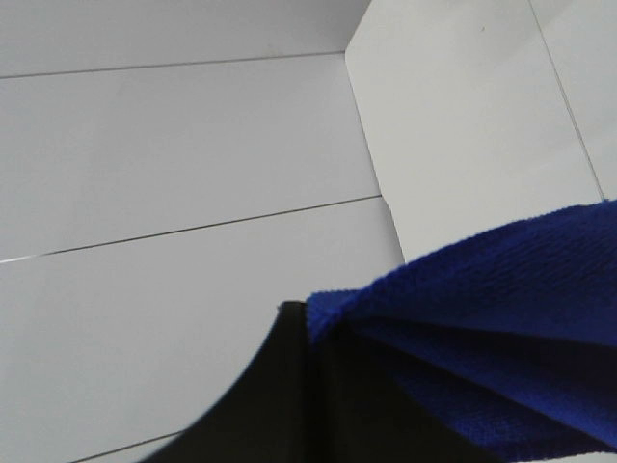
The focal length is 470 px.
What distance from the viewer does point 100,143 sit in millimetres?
1048

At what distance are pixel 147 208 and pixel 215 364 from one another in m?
0.365

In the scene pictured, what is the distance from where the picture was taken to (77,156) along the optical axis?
3.368ft

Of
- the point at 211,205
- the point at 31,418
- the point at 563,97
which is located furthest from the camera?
the point at 211,205

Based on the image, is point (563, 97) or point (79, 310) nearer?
point (563, 97)

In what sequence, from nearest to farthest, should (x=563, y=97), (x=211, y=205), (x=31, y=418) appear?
(x=563, y=97)
(x=31, y=418)
(x=211, y=205)

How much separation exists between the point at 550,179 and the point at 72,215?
0.894m

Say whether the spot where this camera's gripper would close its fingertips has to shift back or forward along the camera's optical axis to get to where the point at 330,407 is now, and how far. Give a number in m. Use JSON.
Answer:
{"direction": "back", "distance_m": 0.045}

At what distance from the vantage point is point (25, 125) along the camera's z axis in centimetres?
101.0

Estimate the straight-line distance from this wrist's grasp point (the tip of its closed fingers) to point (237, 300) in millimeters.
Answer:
965

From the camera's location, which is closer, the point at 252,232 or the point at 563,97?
the point at 563,97

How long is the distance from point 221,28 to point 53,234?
0.603m

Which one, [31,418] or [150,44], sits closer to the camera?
[31,418]

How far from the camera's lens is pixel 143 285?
100.7 cm

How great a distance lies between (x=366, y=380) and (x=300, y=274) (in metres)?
1.041

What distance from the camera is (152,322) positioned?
99.5 centimetres

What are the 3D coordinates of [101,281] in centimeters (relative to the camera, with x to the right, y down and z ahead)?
(-42.1, 14.5, 98.4)

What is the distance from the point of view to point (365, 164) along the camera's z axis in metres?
1.233

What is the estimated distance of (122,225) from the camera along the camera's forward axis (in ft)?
3.356

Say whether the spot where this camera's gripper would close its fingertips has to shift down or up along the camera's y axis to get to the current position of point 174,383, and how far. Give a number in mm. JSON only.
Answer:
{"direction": "down", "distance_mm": 321}

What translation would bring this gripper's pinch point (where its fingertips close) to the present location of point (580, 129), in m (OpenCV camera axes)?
(0.356, -0.137, 0.503)

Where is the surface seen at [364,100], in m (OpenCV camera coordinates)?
(0.148, -0.279, 1.212)

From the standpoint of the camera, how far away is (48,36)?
104.8cm

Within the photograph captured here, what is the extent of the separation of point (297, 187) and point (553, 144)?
61.9 cm

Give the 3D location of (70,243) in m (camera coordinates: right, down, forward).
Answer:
(-0.485, 0.068, 0.985)

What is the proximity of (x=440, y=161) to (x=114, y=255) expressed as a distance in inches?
27.38

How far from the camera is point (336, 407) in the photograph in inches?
2.88
